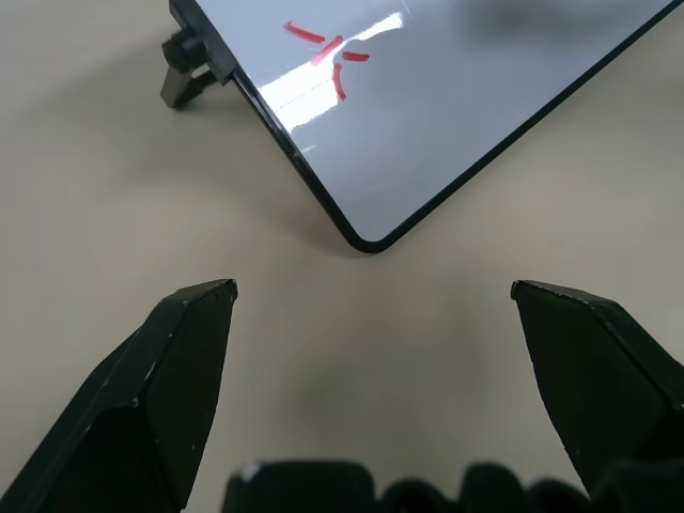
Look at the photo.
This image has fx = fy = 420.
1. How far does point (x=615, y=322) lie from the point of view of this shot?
approximately 2.8 inches
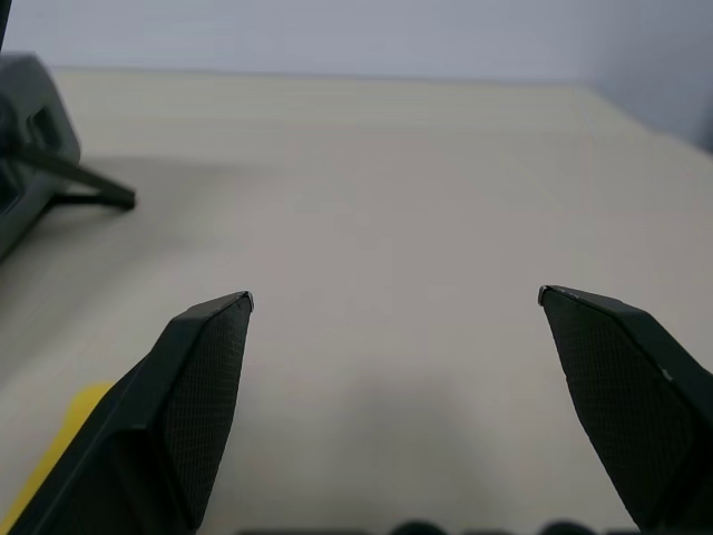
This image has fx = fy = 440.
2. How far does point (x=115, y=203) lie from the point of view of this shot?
approximately 10.5 inches
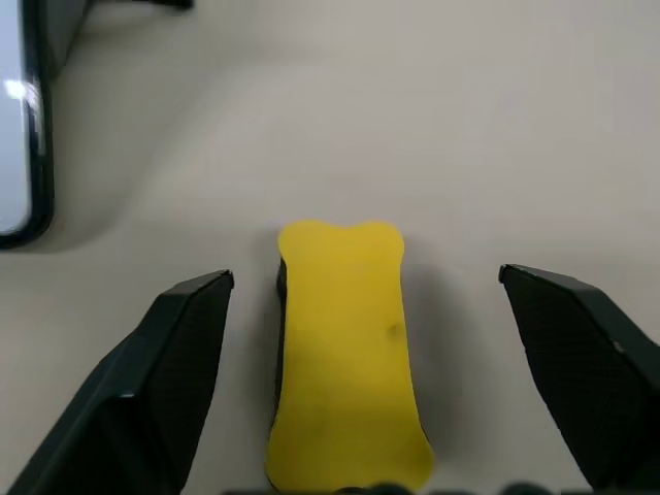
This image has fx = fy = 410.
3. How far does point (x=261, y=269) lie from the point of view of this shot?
approximately 4.8 inches
